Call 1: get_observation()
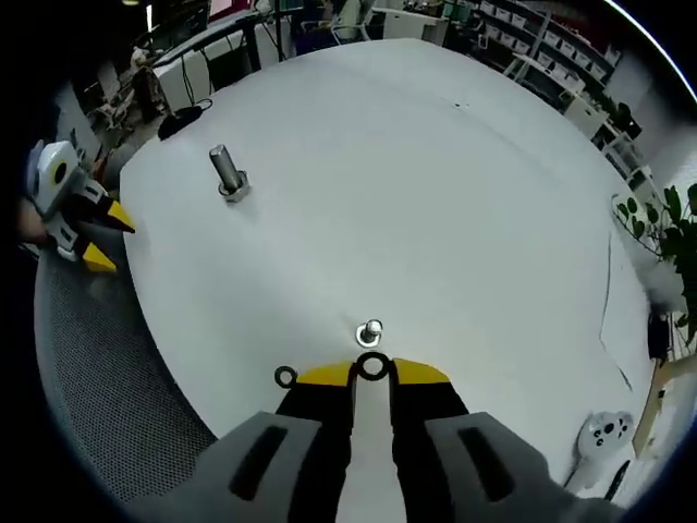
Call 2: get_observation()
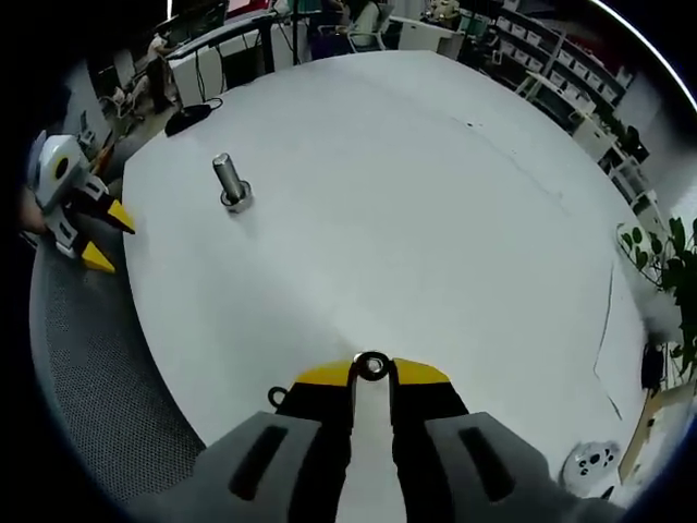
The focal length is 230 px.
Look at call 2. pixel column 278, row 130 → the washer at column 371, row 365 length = 34.1cm
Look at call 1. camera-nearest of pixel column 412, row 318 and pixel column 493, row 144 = pixel column 412, row 318
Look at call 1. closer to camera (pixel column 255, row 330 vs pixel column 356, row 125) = pixel column 255, row 330
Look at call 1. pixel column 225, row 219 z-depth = 21.8cm
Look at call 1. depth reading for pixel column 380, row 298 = 19.2cm
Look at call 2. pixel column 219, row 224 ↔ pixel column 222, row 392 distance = 17.2cm
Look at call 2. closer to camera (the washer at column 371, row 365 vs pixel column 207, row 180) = the washer at column 371, row 365
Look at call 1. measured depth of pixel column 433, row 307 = 19.1cm
